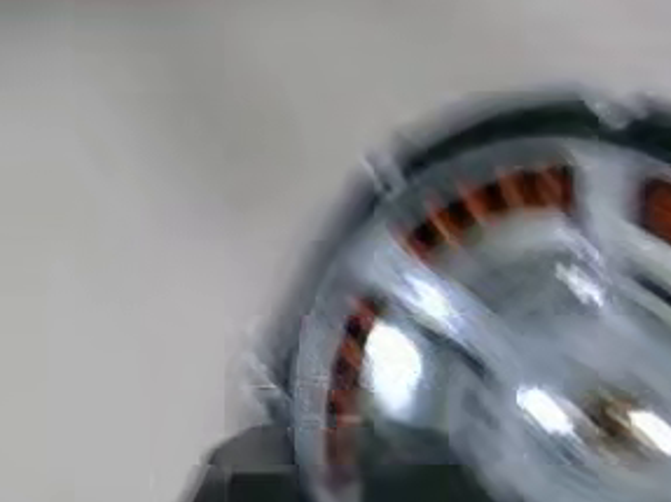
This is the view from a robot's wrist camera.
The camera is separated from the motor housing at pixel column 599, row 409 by 110 millimetres.
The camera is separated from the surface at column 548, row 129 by 118 millimetres.
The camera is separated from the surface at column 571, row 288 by 113 millimetres.
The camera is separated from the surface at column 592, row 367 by 111 millimetres.
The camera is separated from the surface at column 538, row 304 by 112 millimetres.
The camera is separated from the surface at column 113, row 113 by 172 millimetres.
